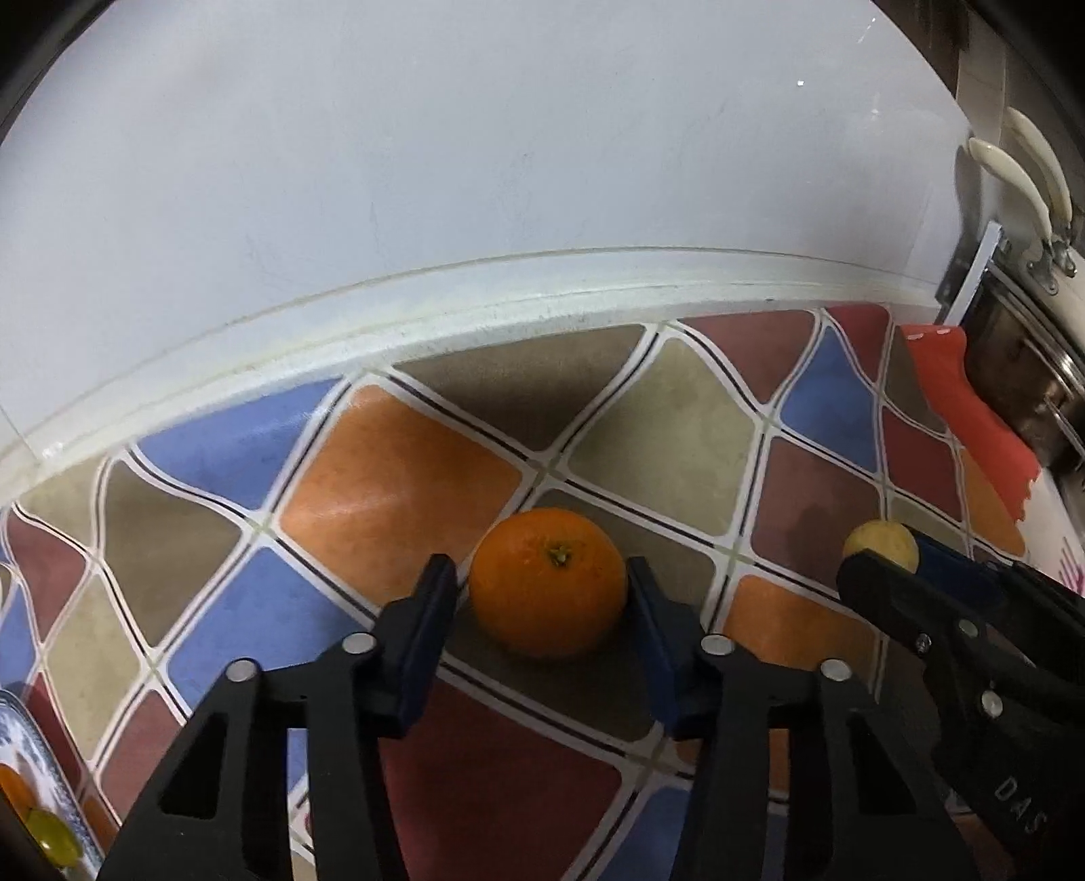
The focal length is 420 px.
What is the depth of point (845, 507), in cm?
14.8
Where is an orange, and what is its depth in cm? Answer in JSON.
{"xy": [548, 583], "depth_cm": 9.4}
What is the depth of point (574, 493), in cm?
14.8
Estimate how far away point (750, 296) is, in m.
0.170
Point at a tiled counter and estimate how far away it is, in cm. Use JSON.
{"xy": [400, 475], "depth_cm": 13.5}
